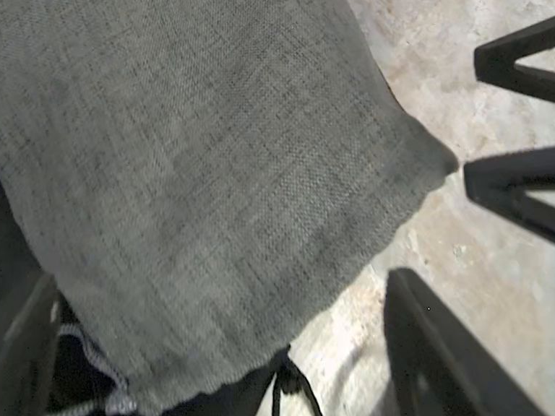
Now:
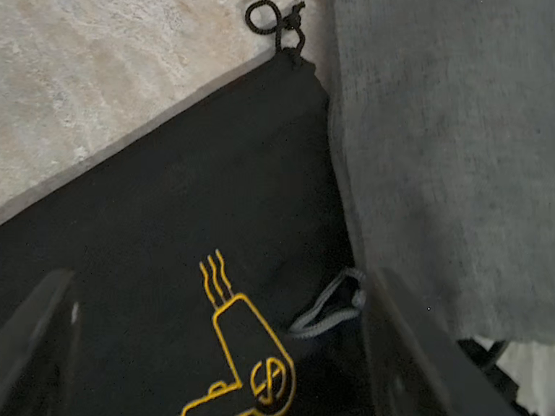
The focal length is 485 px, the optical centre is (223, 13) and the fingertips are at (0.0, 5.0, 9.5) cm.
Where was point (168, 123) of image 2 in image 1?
out of view
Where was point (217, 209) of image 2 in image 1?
out of view
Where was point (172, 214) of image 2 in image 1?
out of view
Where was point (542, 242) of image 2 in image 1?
[258, 206]
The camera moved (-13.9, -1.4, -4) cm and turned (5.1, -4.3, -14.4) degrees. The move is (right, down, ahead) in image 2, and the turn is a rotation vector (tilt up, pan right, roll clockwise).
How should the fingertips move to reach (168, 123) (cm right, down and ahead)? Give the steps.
Match in image 1: out of view, so can't triangulate
Estimated depth ~ 24.9 cm
Right of the camera ~ -2.8 cm
Down from the camera ~ 5.3 cm
Offset = (right, down, depth) - fingertips = (-2.8, 5.3, 24.9) - (0.0, 5.0, 9.5) = (-2.8, 0.3, 15.4) cm
Is that point where the fingertips would close? no
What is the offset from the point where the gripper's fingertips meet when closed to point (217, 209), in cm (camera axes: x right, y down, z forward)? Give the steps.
Match in image 1: out of view, so can't triangulate
Estimated depth ~ 24.2 cm
Right of the camera ~ -0.3 cm
Down from the camera ~ 9.1 cm
Offset = (right, down, depth) - fingertips = (-0.3, 9.1, 24.2) - (0.0, 5.0, 9.5) = (-0.3, 4.1, 14.7) cm
Is that point where the fingertips would close? no
